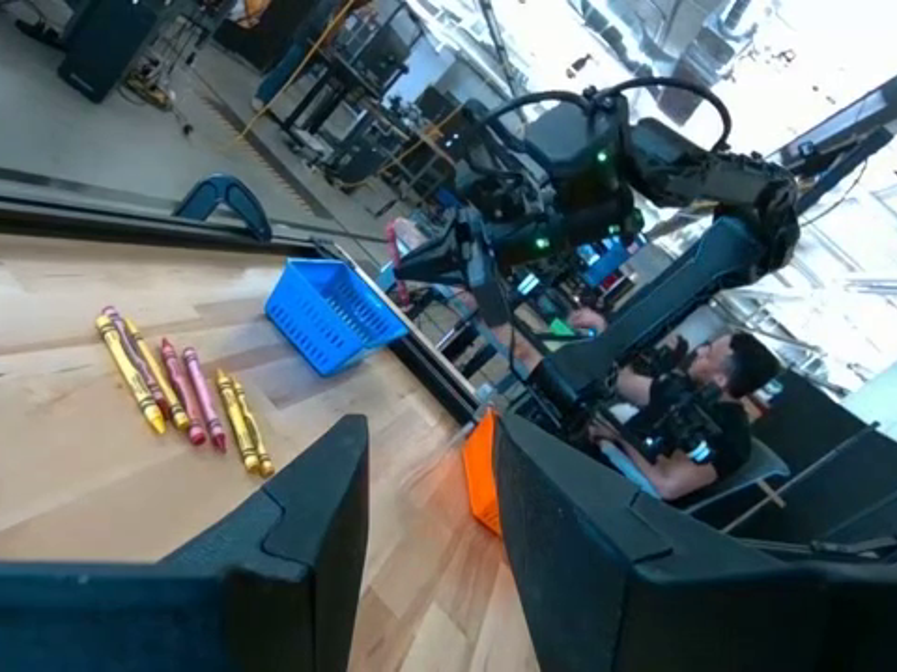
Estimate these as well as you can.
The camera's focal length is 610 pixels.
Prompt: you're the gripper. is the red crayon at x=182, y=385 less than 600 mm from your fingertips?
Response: yes

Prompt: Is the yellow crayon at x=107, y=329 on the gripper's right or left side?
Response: Left, that's it.

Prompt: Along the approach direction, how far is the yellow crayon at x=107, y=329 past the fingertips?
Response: Approximately 26.0 cm.

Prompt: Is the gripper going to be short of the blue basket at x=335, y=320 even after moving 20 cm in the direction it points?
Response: yes

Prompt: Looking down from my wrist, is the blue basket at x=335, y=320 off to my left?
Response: yes

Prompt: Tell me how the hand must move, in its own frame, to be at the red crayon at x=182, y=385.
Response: In the end effector's own frame, reaching the red crayon at x=182, y=385 takes a move of 14.1 cm to the left, 10.4 cm down and 25.9 cm forward.

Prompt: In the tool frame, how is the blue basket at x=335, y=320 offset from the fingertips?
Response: The hand-frame displacement from the fingertips to the blue basket at x=335, y=320 is 5.5 cm to the left, 11.4 cm down and 42.6 cm forward.

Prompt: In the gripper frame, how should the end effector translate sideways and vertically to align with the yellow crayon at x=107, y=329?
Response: Move 18.4 cm to the left and 6.6 cm down.

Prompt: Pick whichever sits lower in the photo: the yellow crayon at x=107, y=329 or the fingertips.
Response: The fingertips are lower in the photo.

